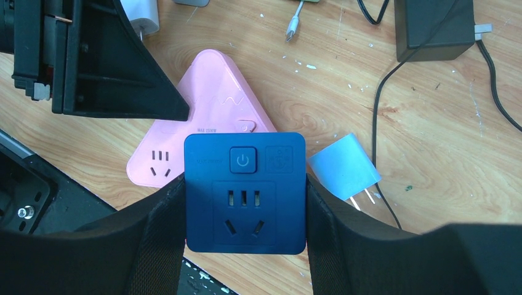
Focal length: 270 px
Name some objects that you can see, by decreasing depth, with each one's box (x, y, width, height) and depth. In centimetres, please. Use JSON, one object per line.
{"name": "white usb cable", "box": [286, 0, 18, 42], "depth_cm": 23.3}
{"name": "pink triangular power strip", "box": [127, 50, 149, 137], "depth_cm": 20.6}
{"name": "light blue power adapter", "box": [308, 133, 73, 67], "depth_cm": 20.0}
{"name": "black power adapter", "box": [395, 0, 81, 62], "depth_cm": 19.6}

